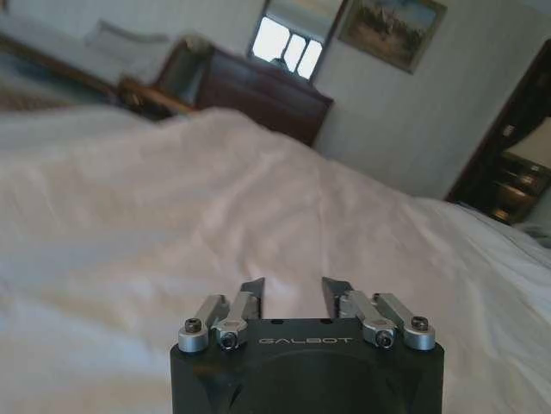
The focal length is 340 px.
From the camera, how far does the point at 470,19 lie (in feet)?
10.08

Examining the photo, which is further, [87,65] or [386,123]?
[386,123]

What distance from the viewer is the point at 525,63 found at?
3157 mm

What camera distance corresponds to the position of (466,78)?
3230mm

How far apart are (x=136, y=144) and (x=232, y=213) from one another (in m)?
0.25

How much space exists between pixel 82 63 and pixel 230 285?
117.54 inches

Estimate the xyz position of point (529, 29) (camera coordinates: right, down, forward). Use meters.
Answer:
(2.277, -1.648, 3.074)

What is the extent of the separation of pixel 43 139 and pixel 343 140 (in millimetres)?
2928

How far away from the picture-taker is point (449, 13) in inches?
120.79

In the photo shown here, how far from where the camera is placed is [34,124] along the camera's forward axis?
1021 mm

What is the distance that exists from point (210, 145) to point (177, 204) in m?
0.43

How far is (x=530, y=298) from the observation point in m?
0.89

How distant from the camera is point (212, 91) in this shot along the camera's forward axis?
3002mm

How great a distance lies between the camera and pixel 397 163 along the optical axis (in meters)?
3.54

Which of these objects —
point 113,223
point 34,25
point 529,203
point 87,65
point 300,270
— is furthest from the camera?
point 34,25

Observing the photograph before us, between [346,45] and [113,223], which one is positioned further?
[346,45]

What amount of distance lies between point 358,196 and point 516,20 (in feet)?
10.42

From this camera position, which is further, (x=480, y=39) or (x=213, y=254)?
(x=480, y=39)

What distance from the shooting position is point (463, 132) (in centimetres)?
338.7

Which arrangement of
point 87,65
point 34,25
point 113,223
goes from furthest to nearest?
point 34,25, point 87,65, point 113,223

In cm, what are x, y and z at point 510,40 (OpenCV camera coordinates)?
(214.0, -157.4, 310.6)

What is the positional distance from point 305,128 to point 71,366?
2.95 m

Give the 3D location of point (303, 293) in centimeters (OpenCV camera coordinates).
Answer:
(3.4, 10.9, 45.2)
